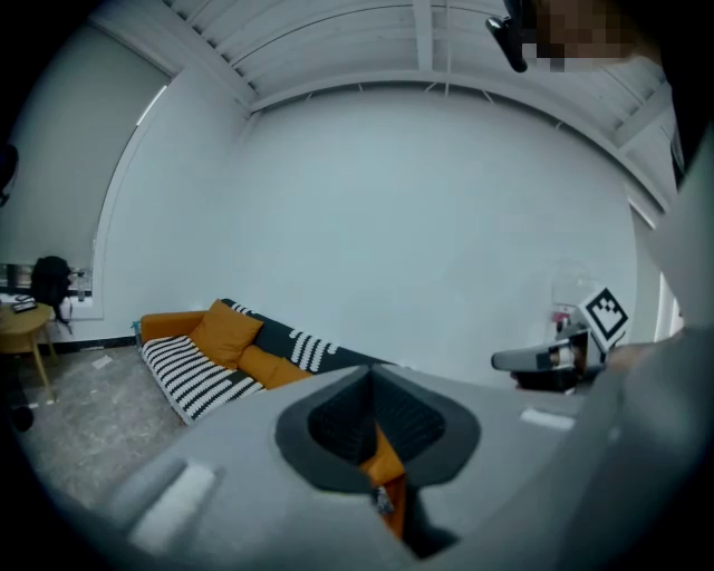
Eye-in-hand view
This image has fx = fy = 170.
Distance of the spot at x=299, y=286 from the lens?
101.4 cm or so.
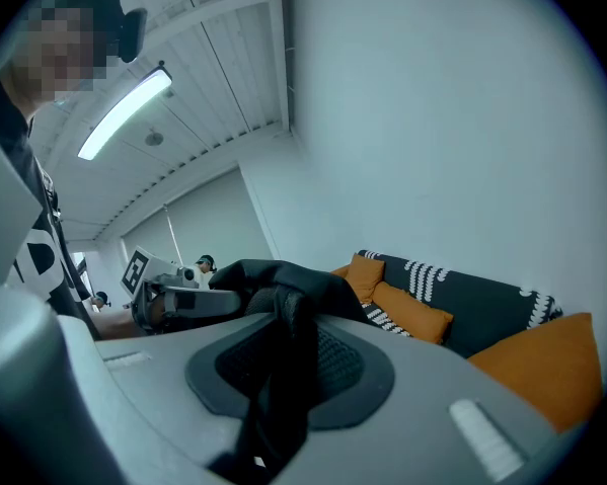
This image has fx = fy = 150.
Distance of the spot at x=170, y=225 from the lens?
231.6 cm or so.
